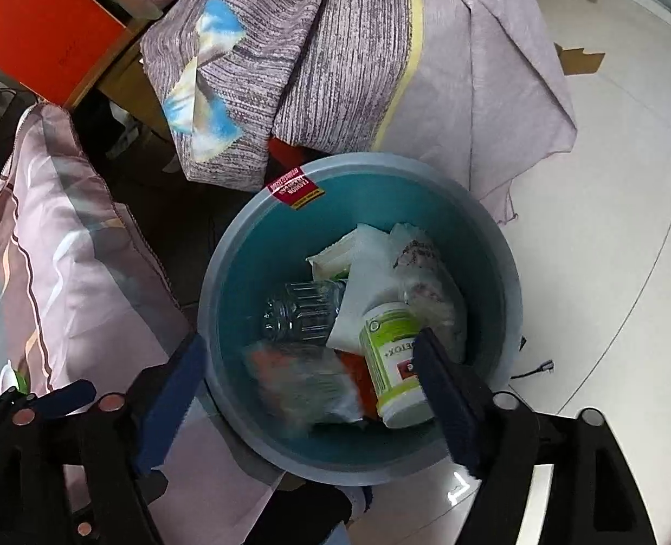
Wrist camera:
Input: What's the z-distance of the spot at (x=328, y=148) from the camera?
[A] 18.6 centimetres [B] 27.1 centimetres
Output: B
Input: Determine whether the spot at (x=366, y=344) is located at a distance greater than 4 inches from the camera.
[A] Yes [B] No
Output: A
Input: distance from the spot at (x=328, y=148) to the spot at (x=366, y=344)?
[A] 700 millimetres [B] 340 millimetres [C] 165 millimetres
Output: C
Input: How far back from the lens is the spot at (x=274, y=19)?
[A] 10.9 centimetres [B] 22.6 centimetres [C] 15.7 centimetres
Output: B
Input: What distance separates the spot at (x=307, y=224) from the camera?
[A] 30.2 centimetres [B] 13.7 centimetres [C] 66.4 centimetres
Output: A
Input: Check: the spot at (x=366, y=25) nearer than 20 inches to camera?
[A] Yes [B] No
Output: A
